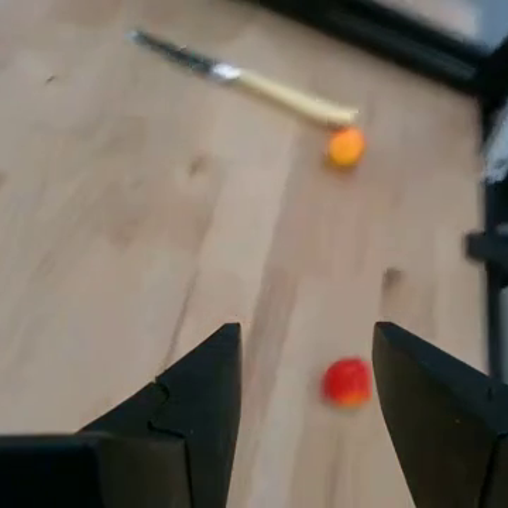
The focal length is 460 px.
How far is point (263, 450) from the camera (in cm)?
27.2
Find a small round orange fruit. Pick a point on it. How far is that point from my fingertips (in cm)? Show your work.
Where the fingertips would meet: pixel (305, 338), depth ≈ 11.0 cm
Small round orange fruit: pixel (349, 143), depth ≈ 37.9 cm
Forward = object depth - fingertip depth = 37.9 - 11.0 = 26.9 cm
Right of the fingertips ≈ 6.1 cm
Down from the fingertips ≈ -11.5 cm
Distance = sqrt(forward^2 + right^2 + down^2) = sqrt(26.9^2 + 6.1^2 + (-11.5)^2) = 29.9 cm
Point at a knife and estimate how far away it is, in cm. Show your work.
Pixel: (330, 113)
Edge pixels: (132, 40), (353, 121)
Size in pixels = sqrt((353 - 132)^2 + (121 - 40)^2) = 235 px
Physical size ≈ 20.6 cm
Distance from the camera = focal length * physical size / size in pixels = 460 * 20.6 / 235 = 40.3 cm
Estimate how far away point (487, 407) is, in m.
0.065
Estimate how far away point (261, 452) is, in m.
0.272
